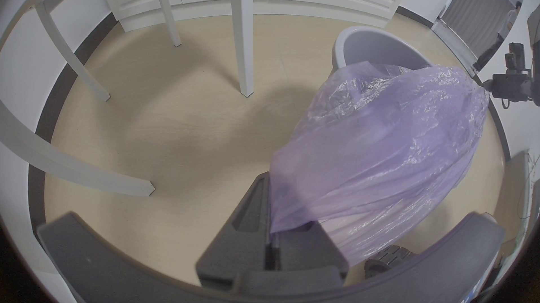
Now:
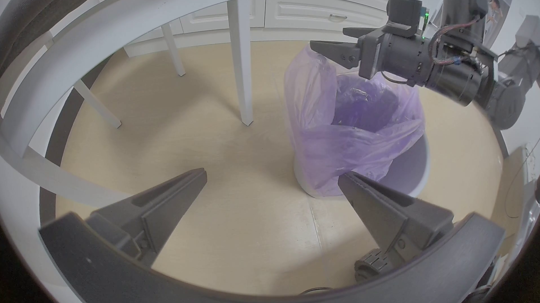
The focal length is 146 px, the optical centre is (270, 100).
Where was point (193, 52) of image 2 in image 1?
[191, 24]
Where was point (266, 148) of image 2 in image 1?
[267, 123]
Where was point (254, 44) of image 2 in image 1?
[257, 17]
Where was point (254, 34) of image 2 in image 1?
[257, 6]
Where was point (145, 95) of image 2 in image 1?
[137, 67]
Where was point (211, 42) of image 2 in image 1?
[211, 14]
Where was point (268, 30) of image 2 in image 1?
[273, 3]
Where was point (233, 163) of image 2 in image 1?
[228, 138]
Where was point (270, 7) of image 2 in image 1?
out of view
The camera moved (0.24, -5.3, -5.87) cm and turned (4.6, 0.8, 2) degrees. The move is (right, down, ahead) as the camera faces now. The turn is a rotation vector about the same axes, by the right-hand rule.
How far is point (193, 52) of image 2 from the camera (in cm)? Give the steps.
In image 1: (191, 24)
Lens distortion: too large to triangulate
Estimated depth ≈ 66.5 cm
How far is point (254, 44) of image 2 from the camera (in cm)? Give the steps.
In image 1: (257, 17)
Lens distortion: too large to triangulate
Estimated depth ≈ 73.7 cm
